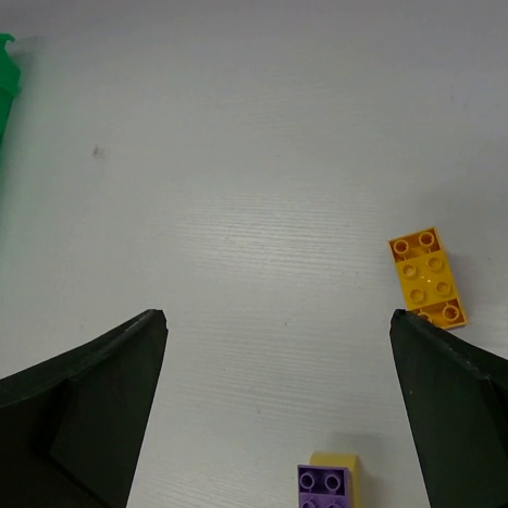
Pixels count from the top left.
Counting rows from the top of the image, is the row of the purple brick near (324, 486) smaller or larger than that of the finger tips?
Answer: larger
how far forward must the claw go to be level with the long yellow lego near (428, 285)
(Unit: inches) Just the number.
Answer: 3.1
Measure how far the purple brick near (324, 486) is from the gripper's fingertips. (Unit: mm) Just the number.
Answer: 170
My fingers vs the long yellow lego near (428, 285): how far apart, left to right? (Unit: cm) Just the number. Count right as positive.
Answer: 9.2
